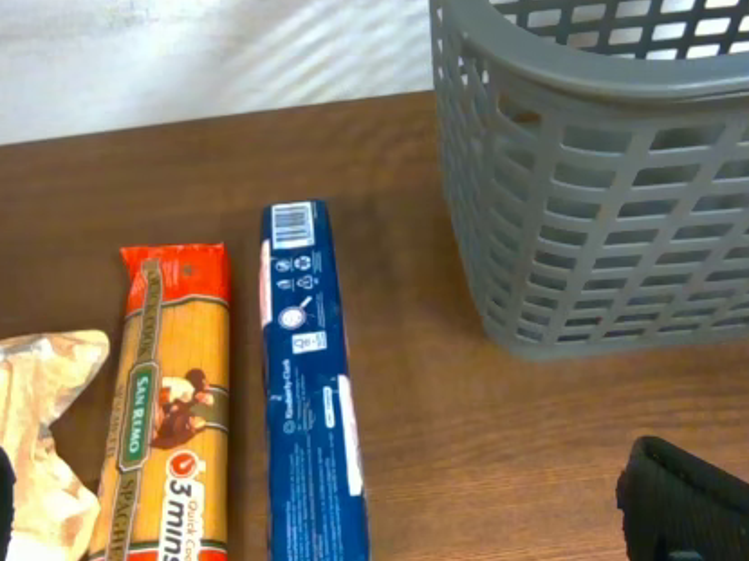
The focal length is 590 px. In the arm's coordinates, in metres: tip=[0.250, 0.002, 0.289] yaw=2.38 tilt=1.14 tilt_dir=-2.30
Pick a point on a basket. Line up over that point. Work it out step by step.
Basket: pixel (674, 76)
Spot straight below the gripper: below the image
Gap right in the image: about 0.114 m
Gap up in the image: about 0.144 m
Image right, in the arm's axes = (cos(yaw), sin(yaw)) = (cos(2.38), sin(2.38)) = (-0.724, 0.690)
Image up, in the arm's axes = (-sin(yaw), cos(yaw)) = (-0.690, -0.724)
Move = gap right * image right + gap up * image up = 0.114 * (-0.724, 0.690) + 0.144 * (-0.690, -0.724) = (-0.182, -0.026) m
Target = tip + move = (0.250, 0.002) + (-0.182, -0.026) = (0.068, -0.024) m
Length of the move = sqrt((-0.182)^2 + (-0.026)^2) = 0.184 m
Lined up before moving (within 0.02 m)? 0.184 >= 0.02, so no
